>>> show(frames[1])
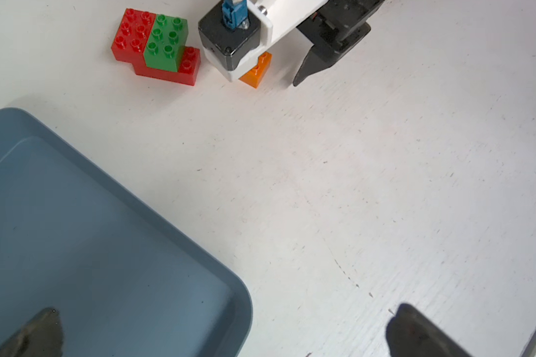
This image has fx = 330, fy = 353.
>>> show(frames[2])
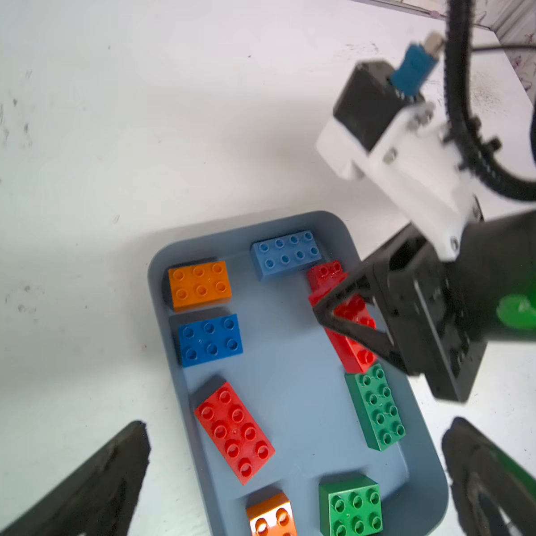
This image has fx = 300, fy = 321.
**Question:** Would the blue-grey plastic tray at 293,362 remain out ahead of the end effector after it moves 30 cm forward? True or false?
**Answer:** False.

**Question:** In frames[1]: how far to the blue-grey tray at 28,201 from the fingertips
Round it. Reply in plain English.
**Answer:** Around 27 cm, I'd say.

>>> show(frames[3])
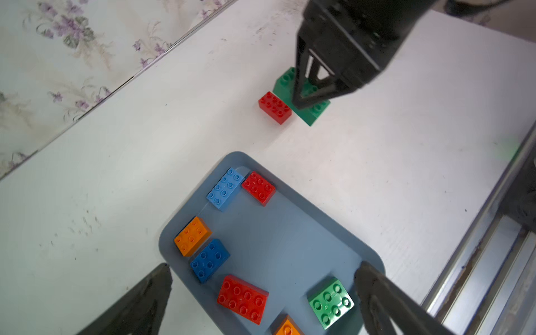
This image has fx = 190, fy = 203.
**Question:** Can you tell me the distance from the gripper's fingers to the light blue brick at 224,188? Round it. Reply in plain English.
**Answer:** It's 23 cm.

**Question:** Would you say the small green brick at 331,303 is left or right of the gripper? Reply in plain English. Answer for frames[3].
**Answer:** I'd say right.

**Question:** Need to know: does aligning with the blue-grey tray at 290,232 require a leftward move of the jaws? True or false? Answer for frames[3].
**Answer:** False.

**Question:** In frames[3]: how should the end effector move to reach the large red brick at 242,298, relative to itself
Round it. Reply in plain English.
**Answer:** Head 3 cm to the left, 18 cm down and 9 cm forward.

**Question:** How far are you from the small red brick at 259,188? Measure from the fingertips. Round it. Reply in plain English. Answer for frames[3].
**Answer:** That's about 22 cm.

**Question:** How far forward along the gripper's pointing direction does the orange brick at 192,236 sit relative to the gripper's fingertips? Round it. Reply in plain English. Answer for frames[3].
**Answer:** 15 cm along the approach axis.

